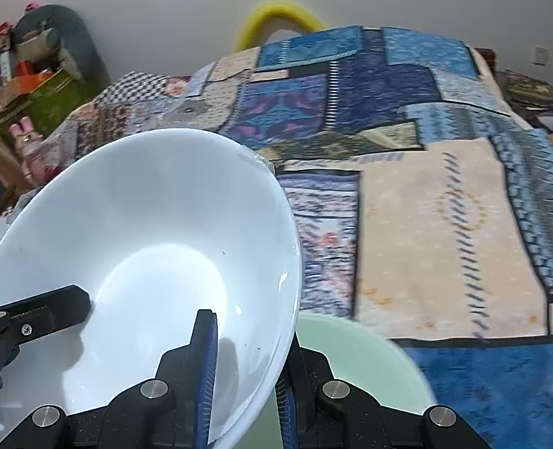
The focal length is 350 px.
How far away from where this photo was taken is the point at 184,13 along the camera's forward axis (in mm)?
1356

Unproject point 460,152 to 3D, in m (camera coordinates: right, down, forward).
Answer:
(0.208, -0.081, 0.351)

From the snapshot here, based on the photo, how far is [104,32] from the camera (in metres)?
1.421

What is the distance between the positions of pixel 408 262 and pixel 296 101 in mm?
486

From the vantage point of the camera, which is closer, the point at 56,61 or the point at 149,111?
the point at 149,111

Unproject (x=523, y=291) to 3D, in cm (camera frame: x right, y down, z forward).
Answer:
(21.0, 5.2, 23.9)

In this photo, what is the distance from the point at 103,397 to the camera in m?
0.126

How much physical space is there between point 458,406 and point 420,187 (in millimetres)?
217

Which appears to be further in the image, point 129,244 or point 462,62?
point 462,62

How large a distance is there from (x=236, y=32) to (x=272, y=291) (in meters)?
1.588

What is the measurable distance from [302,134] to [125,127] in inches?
23.63

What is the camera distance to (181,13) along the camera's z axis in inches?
53.41

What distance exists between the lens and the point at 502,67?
131.9 cm

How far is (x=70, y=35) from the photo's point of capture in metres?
1.298

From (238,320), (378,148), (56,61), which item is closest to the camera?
(238,320)

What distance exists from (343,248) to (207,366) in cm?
24.4

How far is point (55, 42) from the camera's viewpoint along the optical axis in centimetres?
127.2

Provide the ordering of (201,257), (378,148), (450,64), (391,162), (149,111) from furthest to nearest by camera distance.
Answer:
(149,111) → (450,64) → (378,148) → (391,162) → (201,257)

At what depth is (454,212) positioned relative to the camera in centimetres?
31.7

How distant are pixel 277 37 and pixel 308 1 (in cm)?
22.0

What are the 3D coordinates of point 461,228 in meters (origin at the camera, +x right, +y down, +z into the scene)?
(0.178, 0.002, 0.305)

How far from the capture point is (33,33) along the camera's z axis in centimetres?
124.5

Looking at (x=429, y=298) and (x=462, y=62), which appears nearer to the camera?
(x=429, y=298)
